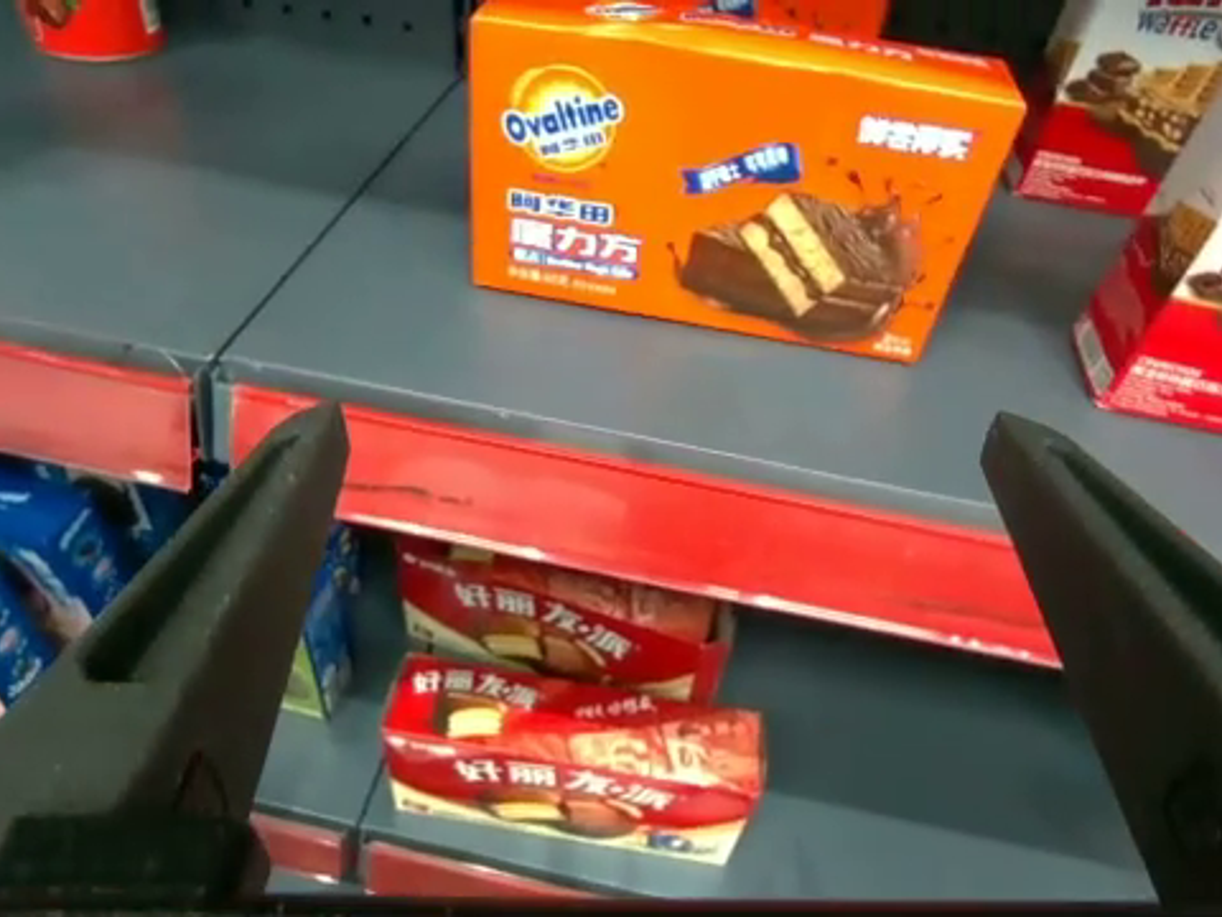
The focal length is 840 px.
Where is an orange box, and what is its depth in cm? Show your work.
Pixel: (731, 179)
Edges: (472, 124), (978, 215)
Size in the image = sqrt((978 - 472)**2 + (215 - 124)**2) = 514 px
Physical size ~ 17.6 cm
Distance = focal length * physical size / size in the image = 840 * 17.6 / 514 = 28.8 cm
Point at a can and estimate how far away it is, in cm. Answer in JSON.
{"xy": [110, 39], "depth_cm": 45.6}
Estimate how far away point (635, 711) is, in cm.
55.4
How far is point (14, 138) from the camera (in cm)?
38.9
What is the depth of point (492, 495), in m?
0.289
